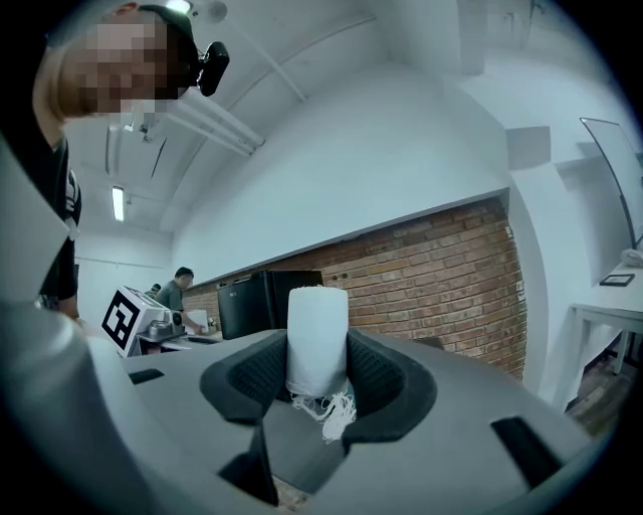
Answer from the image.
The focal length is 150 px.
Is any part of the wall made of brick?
Yes, the lower part.
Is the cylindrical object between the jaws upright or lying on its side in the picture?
Upright
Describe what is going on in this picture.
A gripper with two dark jaws is holding a white cylindrical object with loose white strands at its bottom. A person wearing a cap leans in at the upper left, and another person is working at a table in the background. The room has white walls with a section of exposed brick, a black box-shaped appliance and a white cube with a black-and-white marker on it.
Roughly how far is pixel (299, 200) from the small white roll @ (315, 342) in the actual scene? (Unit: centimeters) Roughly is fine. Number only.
108
